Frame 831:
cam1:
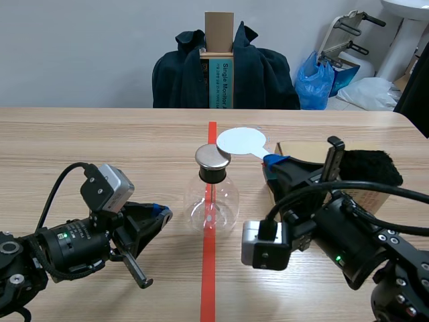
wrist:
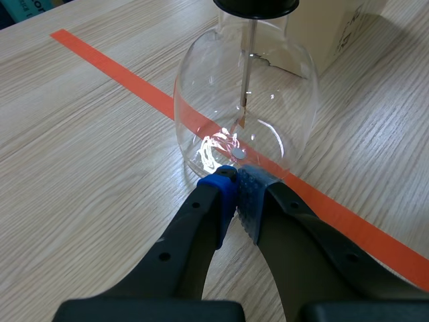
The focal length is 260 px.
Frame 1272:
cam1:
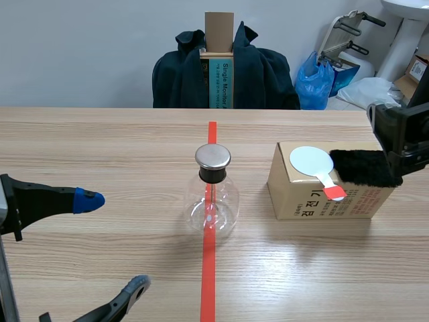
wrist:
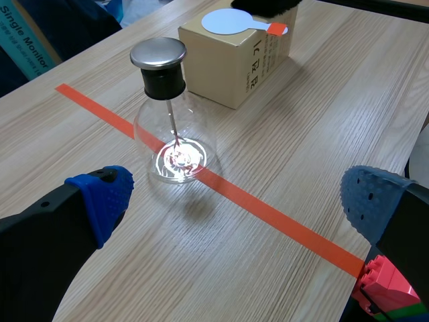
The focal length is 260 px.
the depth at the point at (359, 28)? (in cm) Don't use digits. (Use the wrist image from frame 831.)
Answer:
twenty-nine centimetres
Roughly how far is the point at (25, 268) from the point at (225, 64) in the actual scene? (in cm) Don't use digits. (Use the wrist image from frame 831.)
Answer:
eighteen centimetres
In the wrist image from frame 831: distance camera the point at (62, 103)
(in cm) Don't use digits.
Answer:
twenty-five centimetres
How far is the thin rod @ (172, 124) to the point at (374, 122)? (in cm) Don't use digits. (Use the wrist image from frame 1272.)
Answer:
twenty-nine centimetres
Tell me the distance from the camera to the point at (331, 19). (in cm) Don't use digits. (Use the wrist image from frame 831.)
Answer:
twenty-two centimetres
